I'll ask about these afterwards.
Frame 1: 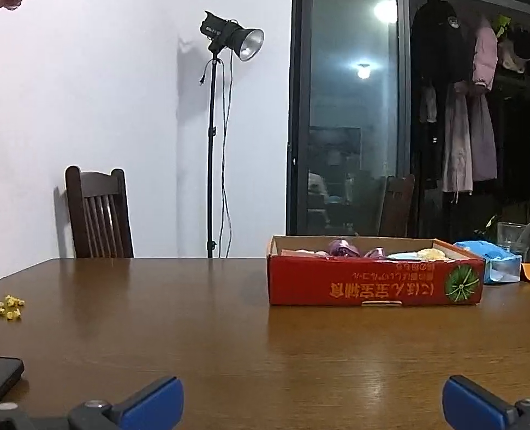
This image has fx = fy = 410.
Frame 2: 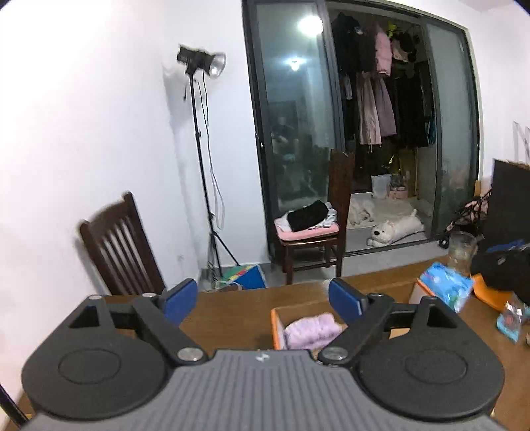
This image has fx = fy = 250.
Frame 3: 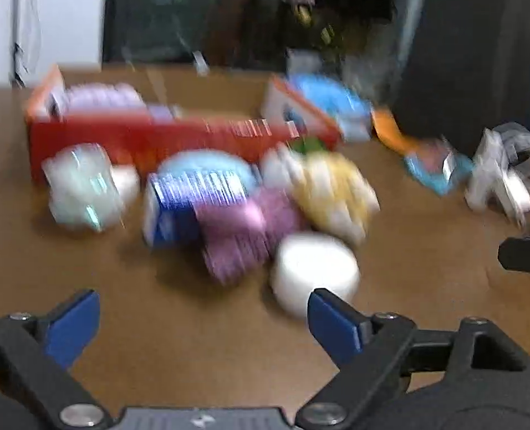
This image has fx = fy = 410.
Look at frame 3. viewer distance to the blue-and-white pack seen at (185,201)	0.30 meters.
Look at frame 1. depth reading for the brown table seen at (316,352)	0.40 meters.
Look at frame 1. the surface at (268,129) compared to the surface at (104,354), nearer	The surface at (104,354).
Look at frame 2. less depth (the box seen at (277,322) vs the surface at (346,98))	The box seen at (277,322).
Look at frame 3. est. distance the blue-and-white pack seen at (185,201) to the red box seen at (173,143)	0.12 meters.
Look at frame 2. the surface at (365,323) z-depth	0.08 meters.
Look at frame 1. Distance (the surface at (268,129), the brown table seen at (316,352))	1.85 meters.
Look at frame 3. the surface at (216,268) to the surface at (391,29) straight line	3.46 meters.
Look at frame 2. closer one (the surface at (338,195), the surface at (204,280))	The surface at (338,195).
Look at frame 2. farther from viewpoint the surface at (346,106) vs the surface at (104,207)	The surface at (346,106).
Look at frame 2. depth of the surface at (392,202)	3.20 meters.
